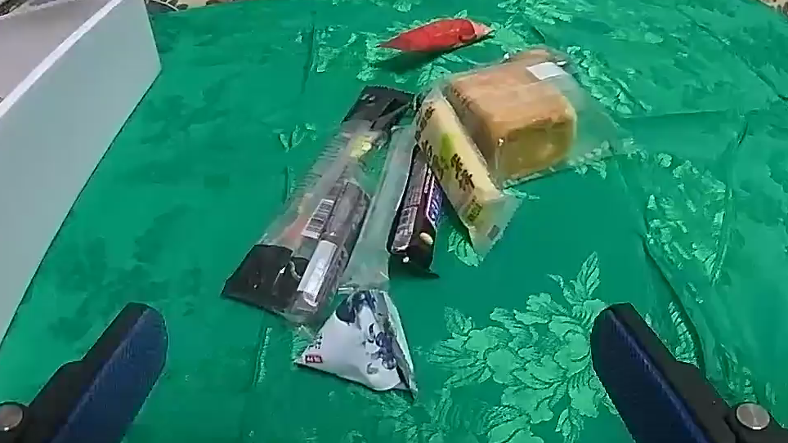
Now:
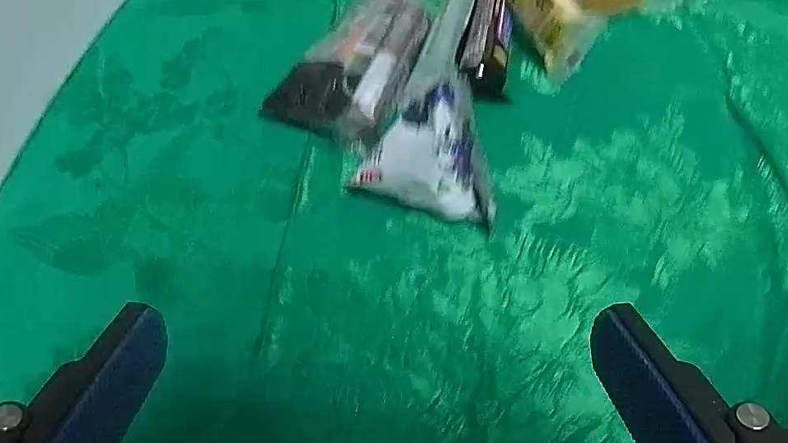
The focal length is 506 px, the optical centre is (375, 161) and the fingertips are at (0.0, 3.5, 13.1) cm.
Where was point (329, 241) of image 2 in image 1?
[282, 409]
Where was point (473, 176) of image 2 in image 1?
[395, 360]
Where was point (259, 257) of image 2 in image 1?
[225, 423]
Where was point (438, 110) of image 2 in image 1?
[362, 312]
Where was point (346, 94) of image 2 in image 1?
[294, 279]
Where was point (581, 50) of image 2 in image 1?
[501, 223]
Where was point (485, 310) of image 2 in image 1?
out of view
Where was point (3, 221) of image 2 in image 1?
[4, 380]
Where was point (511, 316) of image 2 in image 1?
out of view
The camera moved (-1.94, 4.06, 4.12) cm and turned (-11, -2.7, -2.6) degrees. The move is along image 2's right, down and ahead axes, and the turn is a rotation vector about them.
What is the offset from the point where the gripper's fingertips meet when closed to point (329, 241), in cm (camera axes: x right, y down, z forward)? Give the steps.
Match in image 1: (282, 409)
Lens distortion: too large to triangulate
Depth by eye ~ 19.1 cm
Right of the camera = (x - centre x) * depth / focal length = (329 - 375) * 19.1 / 506 = -1.7 cm
Down from the camera = (y - centre y) * depth / focal length = (241 - 161) * 19.1 / 506 = 3.0 cm
From the fingertips = (right, down, depth) - fingertips = (-1.7, 3.0, 19.1) - (0.0, 3.5, 13.1) = (-1.7, -0.5, 6.0) cm
Between the fingers? no
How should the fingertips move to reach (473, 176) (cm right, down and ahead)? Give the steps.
Match in image 1: (395, 360)
Lens distortion: too large to triangulate
Depth by eye ~ 18.2 cm
Right of the camera = (x - centre x) * depth / focal length = (473 - 375) * 18.2 / 506 = 3.5 cm
Down from the camera = (y - centre y) * depth / focal length = (176 - 161) * 18.2 / 506 = 0.5 cm
From the fingertips = (right, down, depth) - fingertips = (3.5, 0.5, 18.2) - (0.0, 3.5, 13.1) = (3.5, -3.0, 5.1) cm
Between the fingers? no
